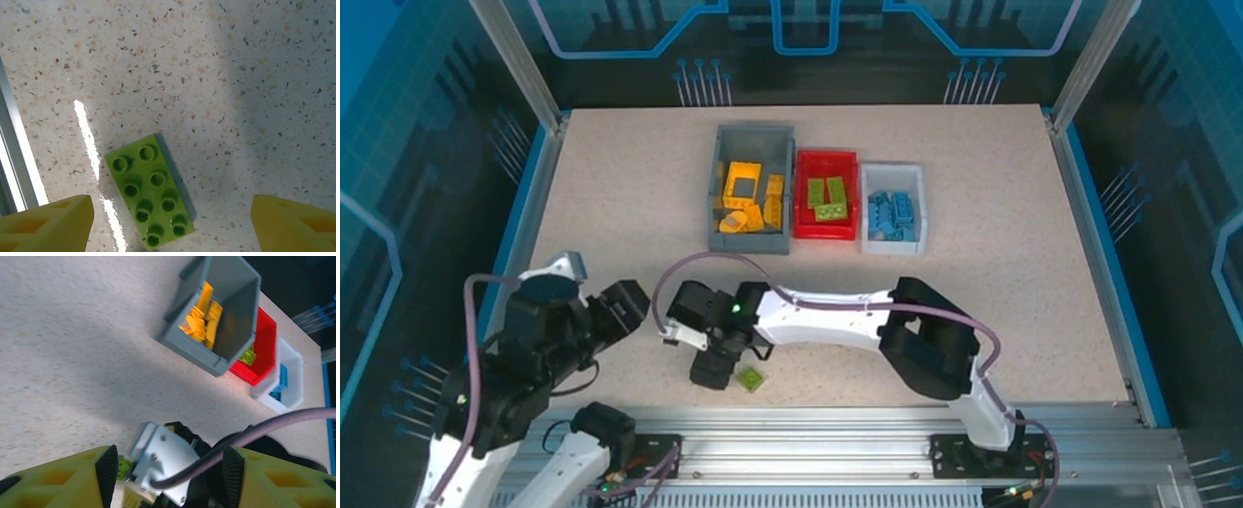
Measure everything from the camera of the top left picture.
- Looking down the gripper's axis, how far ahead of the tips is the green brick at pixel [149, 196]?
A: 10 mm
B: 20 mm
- B
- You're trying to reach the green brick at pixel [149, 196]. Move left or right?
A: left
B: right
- A
